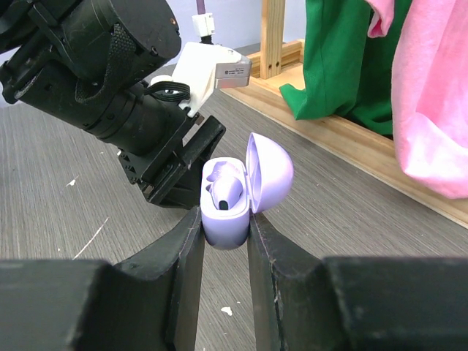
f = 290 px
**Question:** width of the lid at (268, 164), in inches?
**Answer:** ~0.8 inches

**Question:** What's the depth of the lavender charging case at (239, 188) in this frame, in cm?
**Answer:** ~11.8 centimeters

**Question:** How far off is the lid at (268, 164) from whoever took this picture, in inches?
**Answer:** ~4.5 inches

